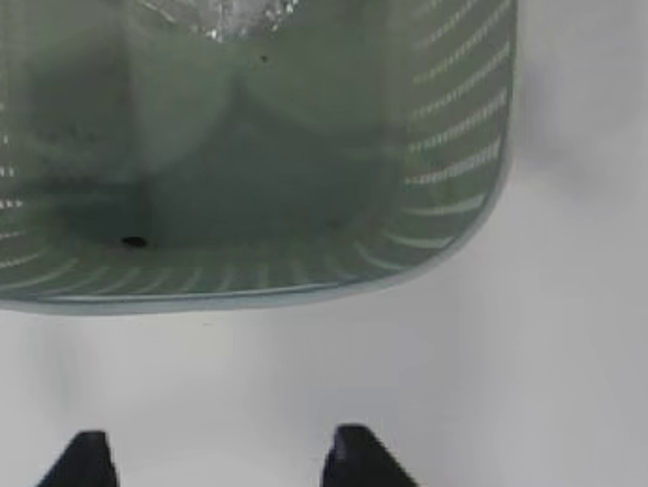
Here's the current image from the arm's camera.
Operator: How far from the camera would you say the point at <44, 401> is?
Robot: 28.7 centimetres
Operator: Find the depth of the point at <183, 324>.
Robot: 29.0 centimetres
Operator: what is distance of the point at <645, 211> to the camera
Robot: 29.8 centimetres
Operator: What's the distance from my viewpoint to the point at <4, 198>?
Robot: 27.4 centimetres
